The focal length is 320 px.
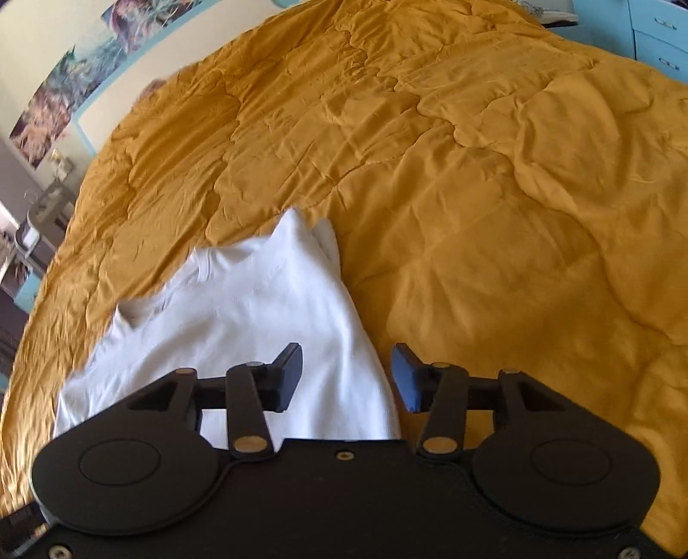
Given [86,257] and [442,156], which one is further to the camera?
[86,257]

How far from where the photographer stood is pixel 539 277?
0.553 ft

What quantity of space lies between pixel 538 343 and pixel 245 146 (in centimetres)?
58.3

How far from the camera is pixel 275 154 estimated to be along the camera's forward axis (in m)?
0.482

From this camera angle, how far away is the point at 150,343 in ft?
1.026

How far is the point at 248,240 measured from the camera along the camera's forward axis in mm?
354

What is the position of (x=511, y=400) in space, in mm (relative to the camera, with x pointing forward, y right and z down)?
(70, 42, 32)

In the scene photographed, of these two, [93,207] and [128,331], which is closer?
[128,331]

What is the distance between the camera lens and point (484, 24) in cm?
51.6

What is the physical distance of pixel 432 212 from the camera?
252 millimetres

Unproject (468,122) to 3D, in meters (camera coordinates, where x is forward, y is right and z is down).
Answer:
(0.315, 0.139, -0.175)

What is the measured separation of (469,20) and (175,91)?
0.816 metres

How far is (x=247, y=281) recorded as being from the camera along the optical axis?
30.5 cm

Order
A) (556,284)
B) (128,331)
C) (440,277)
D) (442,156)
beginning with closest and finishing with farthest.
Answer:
(556,284)
(440,277)
(442,156)
(128,331)

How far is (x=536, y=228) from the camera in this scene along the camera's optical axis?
188 mm

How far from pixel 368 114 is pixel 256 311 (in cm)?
30.5

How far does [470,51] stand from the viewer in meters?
0.452

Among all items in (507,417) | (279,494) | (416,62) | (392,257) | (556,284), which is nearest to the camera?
(279,494)

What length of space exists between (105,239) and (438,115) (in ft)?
2.557

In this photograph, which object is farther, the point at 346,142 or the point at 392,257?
the point at 346,142

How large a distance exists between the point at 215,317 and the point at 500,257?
0.253 metres

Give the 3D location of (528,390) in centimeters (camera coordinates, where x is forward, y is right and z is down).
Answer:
(7.5, 5.1, 3.2)

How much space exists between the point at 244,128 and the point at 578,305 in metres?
0.711
